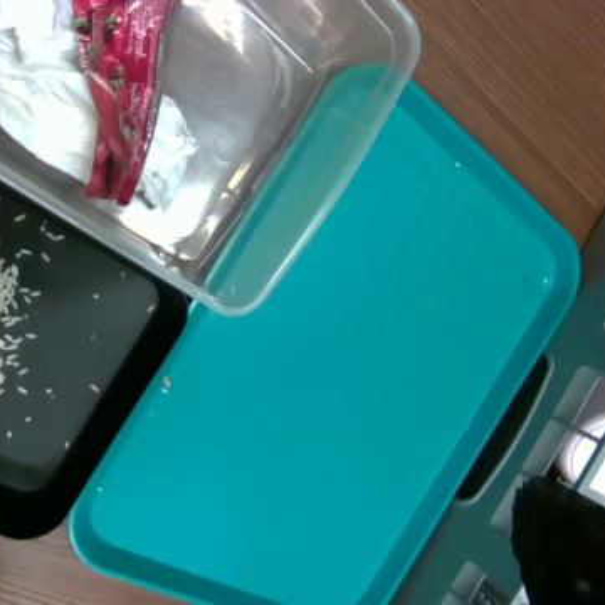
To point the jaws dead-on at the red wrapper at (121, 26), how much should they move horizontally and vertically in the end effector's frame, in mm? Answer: 70 millimetres left; 78 millimetres up
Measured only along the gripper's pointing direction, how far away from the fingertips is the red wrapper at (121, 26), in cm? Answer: 24.8 centimetres
